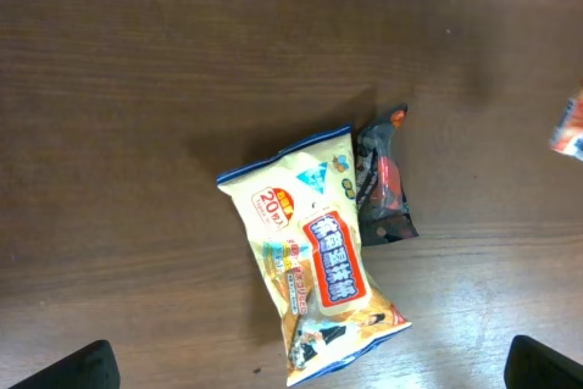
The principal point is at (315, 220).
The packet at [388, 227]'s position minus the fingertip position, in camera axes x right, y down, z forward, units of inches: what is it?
[3.0, -1.1, 12.3]
